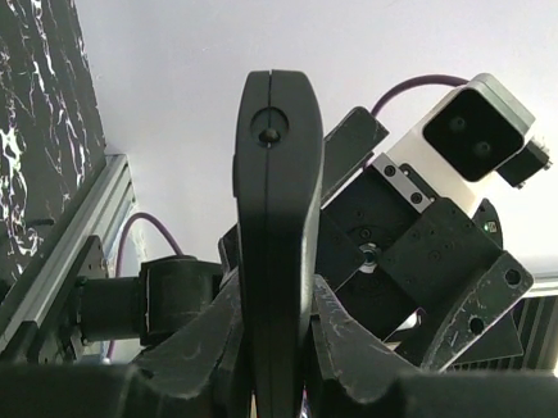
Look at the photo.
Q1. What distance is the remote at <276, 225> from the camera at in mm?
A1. 74 mm

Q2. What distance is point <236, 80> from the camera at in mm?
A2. 714 mm

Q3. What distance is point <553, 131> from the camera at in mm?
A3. 776 mm

